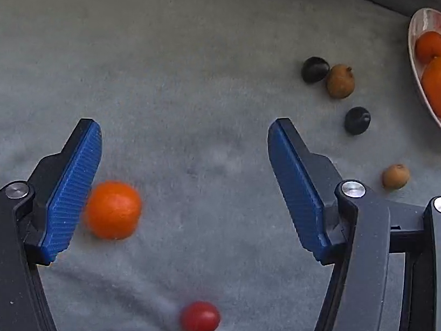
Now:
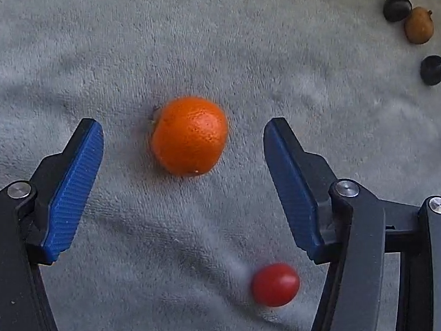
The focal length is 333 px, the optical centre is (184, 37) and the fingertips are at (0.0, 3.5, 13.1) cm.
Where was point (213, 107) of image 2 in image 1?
[129, 189]
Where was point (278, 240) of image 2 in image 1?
[201, 283]
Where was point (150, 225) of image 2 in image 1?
[93, 274]
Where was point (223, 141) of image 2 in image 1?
[137, 214]
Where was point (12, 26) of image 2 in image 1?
out of view
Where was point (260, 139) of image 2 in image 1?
[177, 206]
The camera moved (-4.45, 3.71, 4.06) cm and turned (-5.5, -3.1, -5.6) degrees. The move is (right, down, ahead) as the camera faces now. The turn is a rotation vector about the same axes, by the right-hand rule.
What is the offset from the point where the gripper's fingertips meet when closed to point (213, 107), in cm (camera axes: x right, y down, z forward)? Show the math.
In image 1: (129, 189)
Lens distortion: too large to triangulate
Estimated depth ≈ 14.5 cm
Right of the camera = (x − centre x) × depth ÷ focal length = (213 − 184) × 14.5 ÷ 333 = 1.3 cm
Down from the camera = (y − centre y) × depth ÷ focal length = (107 − 37) × 14.5 ÷ 333 = 3.0 cm
From the fingertips = (right, down, depth) − fingertips = (1.3, 3.0, 14.5) − (0.0, 3.5, 13.1) = (1.3, -0.5, 1.4) cm
If I closed now, would that point be between the fingertips? maybe
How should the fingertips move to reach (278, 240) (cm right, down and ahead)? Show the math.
In image 1: (201, 283)
Lens distortion: too large to triangulate
Estimated depth ≈ 14.8 cm
Right of the camera ≈ 5.0 cm
Down from the camera ≈ 10.8 cm
From the fingertips = (right, down, depth) − fingertips = (5.0, 10.8, 14.8) − (0.0, 3.5, 13.1) = (5.0, 7.3, 1.7) cm
If I closed now, would that point be between the fingertips? no
